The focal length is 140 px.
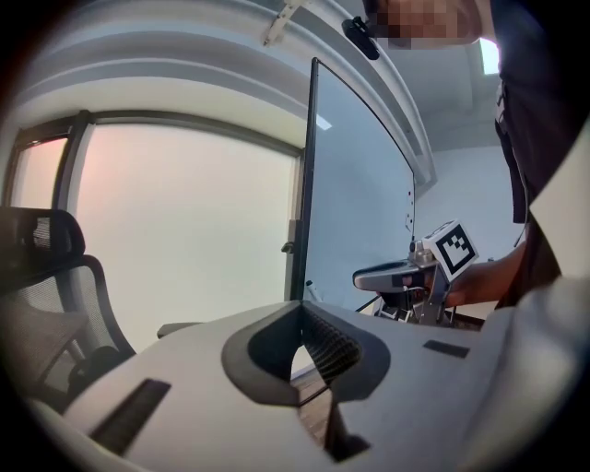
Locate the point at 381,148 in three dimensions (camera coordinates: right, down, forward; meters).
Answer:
(0.387, -0.394, 0.526)

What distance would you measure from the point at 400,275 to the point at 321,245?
7.21 inches

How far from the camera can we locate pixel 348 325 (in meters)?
0.069

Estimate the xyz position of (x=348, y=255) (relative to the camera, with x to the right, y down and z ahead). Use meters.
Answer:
(0.150, 0.064, 0.395)

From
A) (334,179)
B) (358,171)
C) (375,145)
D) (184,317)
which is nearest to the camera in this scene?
(334,179)

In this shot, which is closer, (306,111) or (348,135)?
(348,135)

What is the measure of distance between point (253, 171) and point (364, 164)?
2.406ft

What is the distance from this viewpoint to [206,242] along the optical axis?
76.1cm

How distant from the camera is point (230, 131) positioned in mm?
723

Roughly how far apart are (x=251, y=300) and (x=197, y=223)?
65.0cm

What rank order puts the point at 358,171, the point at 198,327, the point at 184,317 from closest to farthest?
the point at 198,327
the point at 358,171
the point at 184,317

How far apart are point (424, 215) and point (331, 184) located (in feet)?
7.399

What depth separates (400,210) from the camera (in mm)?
707

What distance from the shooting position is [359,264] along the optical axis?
44.3 centimetres

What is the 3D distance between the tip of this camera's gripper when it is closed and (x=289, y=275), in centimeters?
18.1

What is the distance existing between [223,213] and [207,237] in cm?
17.7

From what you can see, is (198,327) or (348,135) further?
(348,135)

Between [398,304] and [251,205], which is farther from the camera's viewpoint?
[251,205]

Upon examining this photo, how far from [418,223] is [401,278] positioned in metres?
2.315

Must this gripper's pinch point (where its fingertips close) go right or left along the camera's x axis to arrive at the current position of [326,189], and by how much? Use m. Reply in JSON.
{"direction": "right", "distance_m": 0.063}

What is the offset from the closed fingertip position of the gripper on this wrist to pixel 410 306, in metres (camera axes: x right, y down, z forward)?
(0.193, 0.075, 0.079)

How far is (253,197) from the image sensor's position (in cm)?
91.3

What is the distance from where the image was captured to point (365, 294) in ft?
1.627

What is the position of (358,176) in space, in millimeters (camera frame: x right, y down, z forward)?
(195, -184, 406)

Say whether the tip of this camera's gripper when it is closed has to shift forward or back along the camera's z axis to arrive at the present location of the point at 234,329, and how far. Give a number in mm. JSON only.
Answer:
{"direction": "back", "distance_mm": 47}

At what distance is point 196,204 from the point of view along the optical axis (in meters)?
0.718

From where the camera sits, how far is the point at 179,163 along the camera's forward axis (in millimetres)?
633
